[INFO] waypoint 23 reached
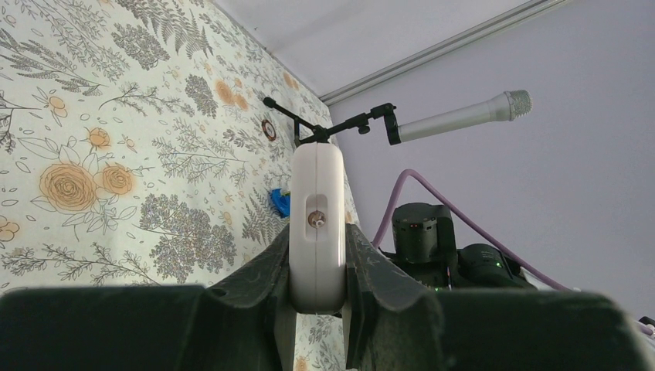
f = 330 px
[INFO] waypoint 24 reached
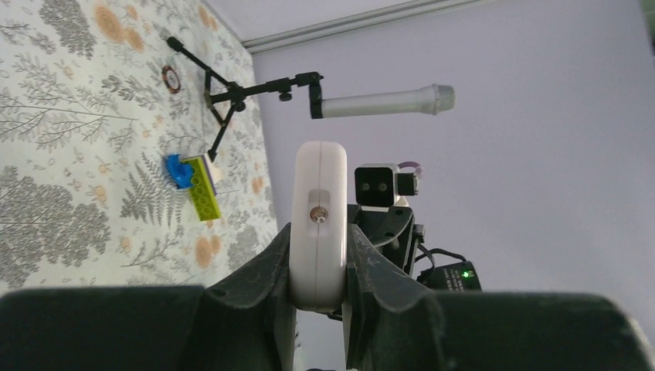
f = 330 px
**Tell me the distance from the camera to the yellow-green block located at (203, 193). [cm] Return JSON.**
{"estimate_cm": 48.4}

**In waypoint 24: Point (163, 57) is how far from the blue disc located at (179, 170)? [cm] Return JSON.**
{"estimate_cm": 17.1}

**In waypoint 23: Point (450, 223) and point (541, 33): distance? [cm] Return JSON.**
{"estimate_cm": 73.0}

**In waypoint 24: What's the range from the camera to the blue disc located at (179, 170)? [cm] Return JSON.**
{"estimate_cm": 44.9}

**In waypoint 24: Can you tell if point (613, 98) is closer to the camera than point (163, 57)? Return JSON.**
{"estimate": false}

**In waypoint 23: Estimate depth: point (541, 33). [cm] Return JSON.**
{"estimate_cm": 81.6}

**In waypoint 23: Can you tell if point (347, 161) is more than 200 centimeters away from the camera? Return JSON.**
{"estimate": false}

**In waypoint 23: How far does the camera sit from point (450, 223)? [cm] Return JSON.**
{"estimate_cm": 37.0}

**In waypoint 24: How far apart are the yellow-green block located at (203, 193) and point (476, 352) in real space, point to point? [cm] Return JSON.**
{"estimate_cm": 49.3}

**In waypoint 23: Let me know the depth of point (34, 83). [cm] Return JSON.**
{"estimate_cm": 25.3}

